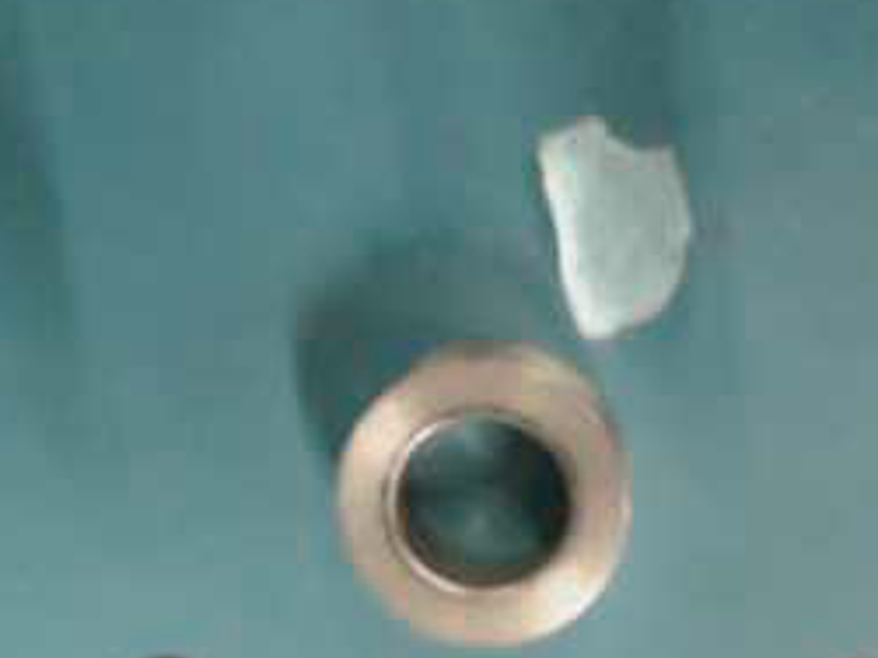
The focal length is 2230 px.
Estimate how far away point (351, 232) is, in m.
0.185
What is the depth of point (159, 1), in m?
0.181
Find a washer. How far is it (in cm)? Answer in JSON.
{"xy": [484, 495], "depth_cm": 19.2}
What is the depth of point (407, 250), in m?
0.186
